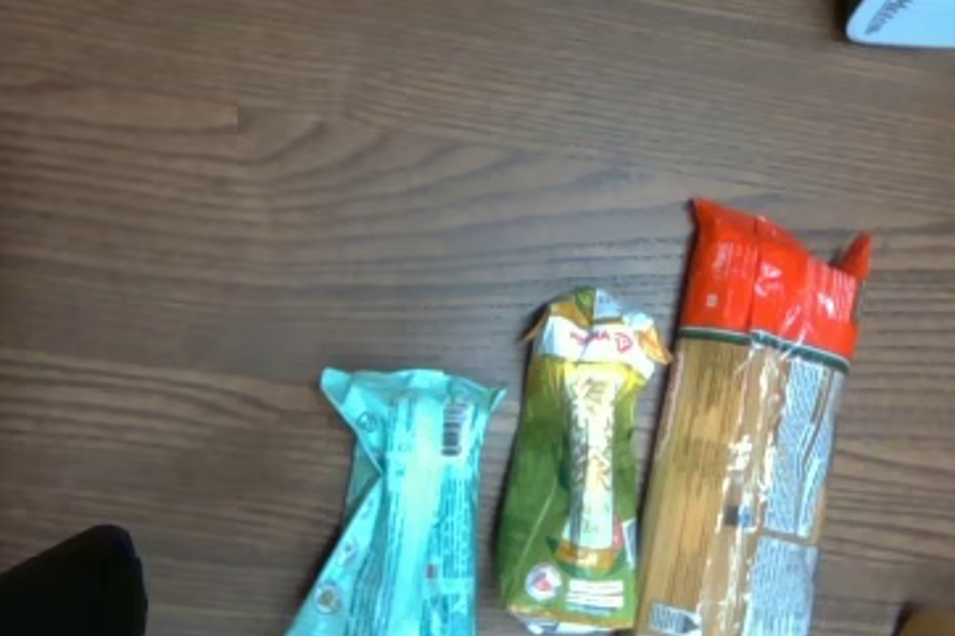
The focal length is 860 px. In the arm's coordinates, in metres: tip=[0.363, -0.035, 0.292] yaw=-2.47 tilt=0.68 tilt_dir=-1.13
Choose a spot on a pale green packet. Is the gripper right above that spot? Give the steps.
Pale green packet: pixel (383, 624)
Spot straight below the gripper: (453, 485)
Offset right in the picture ≈ -0.026 m
Offset up in the picture ≈ -0.053 m
Picture right, in the arm's axes = (cos(yaw), sin(yaw)) = (cos(-2.47), sin(-2.47)) = (-0.783, -0.622)
Picture up, in the arm's axes = (-sin(yaw), cos(yaw)) = (0.622, -0.783)
Move = offset right × picture right + offset up × picture up = -0.026 × (-0.783, -0.622) + (-0.053) × (0.622, -0.783) = (-0.013, 0.058) m
New position = tip + move = (0.363, -0.035) + (-0.013, 0.058) = (0.350, 0.023) m
Length of the move = √((-0.013)² + 0.058²) = 0.059 m
Lined up (within 0.02 m)? 0.059 ≥ 0.02, so no
